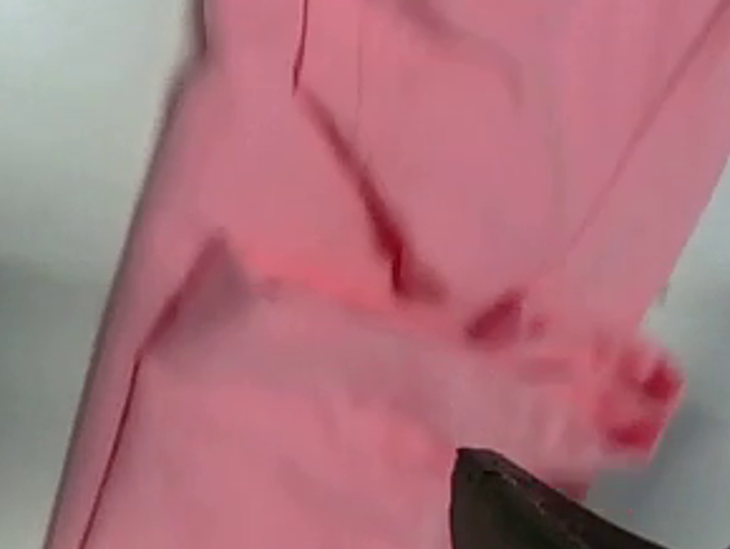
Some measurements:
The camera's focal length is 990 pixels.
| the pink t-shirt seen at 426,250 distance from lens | 29.3 cm |
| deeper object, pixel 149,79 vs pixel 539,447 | pixel 539,447 |
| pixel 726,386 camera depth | 43.7 cm |
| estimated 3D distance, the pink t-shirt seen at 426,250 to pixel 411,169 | 2.4 cm |
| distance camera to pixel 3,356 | 22.9 cm |
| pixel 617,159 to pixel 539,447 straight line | 10.0 cm |
